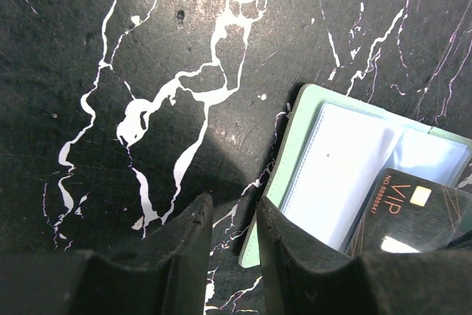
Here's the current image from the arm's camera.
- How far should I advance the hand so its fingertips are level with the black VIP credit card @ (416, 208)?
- 0.012 m along the approach axis.
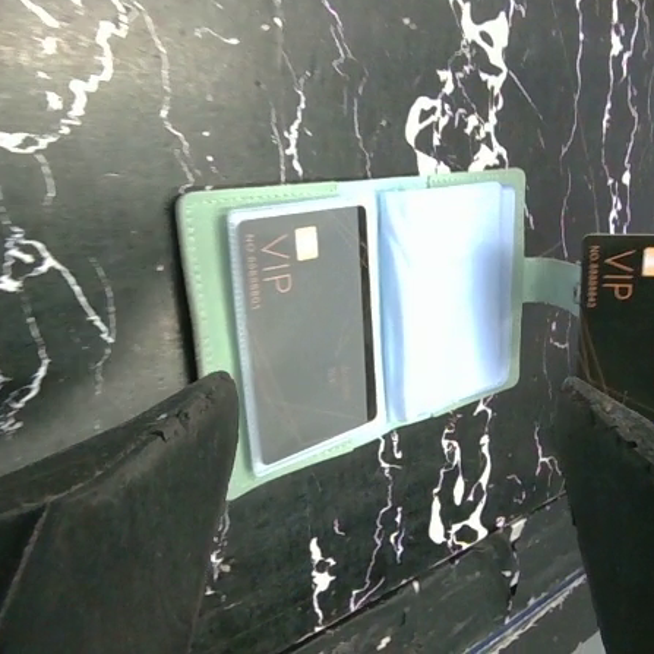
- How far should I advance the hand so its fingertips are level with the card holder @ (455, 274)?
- 0.099 m along the approach axis.
